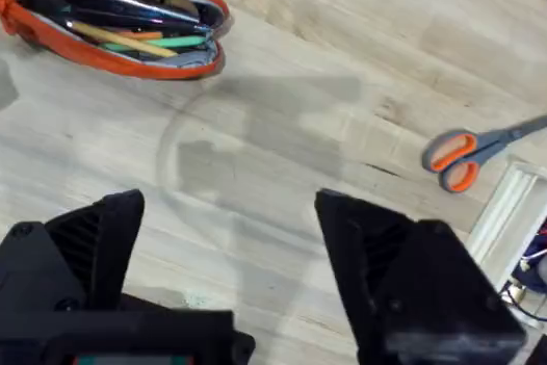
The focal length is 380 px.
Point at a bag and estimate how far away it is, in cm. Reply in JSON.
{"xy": [48, 16], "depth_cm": 37.3}
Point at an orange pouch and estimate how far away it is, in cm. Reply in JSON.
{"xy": [25, 22], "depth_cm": 34.3}
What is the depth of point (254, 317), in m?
0.516
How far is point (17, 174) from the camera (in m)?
0.454
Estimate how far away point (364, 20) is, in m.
0.446
